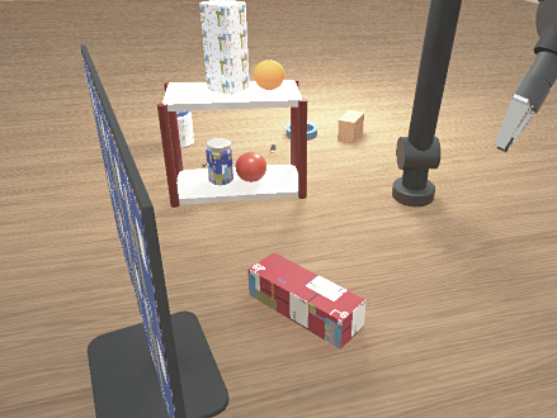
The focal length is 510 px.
**Find the distance between the spot at pixel (432, 148) and the camera. Use m.**
The depth is 1.132 m.

**Is the jar at pixel (220, 161) at less than 2.2 m from the camera? Return a boolean.**
True

**What's the range from the camera to the monitor at pixel (127, 348), in m?**
Estimated at 0.824 m.

**Find the depth of the spot at pixel (187, 129). Use m.**
The camera is 1.477 m from the spot at pixel (187, 129).

